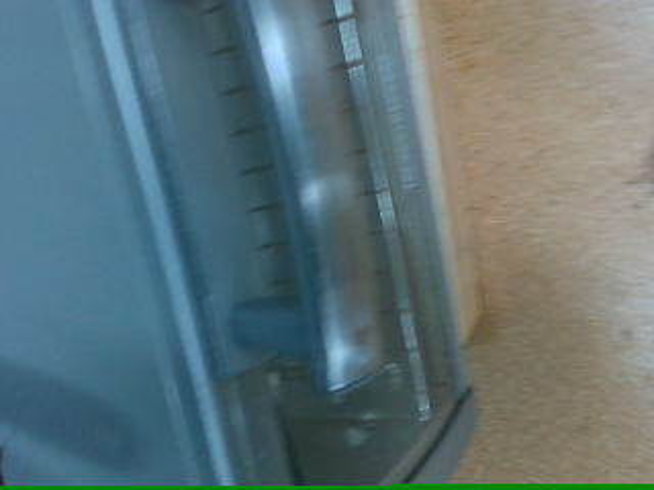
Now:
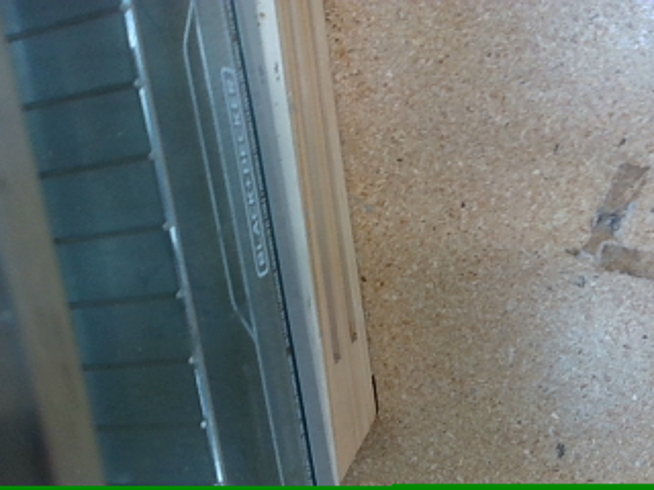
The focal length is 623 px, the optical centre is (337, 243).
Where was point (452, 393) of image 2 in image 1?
[541, 293]
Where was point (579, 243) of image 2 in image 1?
[637, 176]
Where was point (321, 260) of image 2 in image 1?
[446, 190]
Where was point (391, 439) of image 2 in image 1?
[494, 330]
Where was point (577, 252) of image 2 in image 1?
[636, 183]
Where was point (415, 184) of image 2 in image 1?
[511, 135]
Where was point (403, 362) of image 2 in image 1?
[502, 271]
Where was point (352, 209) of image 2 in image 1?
[461, 156]
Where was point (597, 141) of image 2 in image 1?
[652, 97]
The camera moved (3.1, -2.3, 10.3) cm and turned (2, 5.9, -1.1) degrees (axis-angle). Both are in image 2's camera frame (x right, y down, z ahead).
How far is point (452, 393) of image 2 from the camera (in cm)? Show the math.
In image 1: (541, 293)
Lens distortion: small
With the camera's turn undone = (541, 293) rotated by (-2, -5.9, 1.1) degrees = (471, 317)
Shift in y = 317 - 393 = -76 px
Pixels from centre = 317 - 243 = 74 px
Depth = (focal length · move down - pixels from centre · move ahead) / shift = (623 · (-2.3) - 74 · 10.3) / (-76) = (-1432.9 - 762.2) / (-76) = -2195.1 / (-76) = 28.9 cm
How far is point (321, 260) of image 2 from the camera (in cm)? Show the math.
In image 1: (446, 190)
Lens distortion: small
With the camera's turn undone = (446, 190) rotated by (-2, -5.9, 1.1) degrees = (381, 214)
Shift in x = 381 - 321 = 60 px
Pixels from centre = 381 - 337 = 44 px
Depth = (focal length · move right - pixels from centre · move ahead) / shift = (623 · 3.1 - 44 · 10.3) / 60 = (1931.3 - 453.2) / 60 = 1478.1 / 60 = 24.6 cm
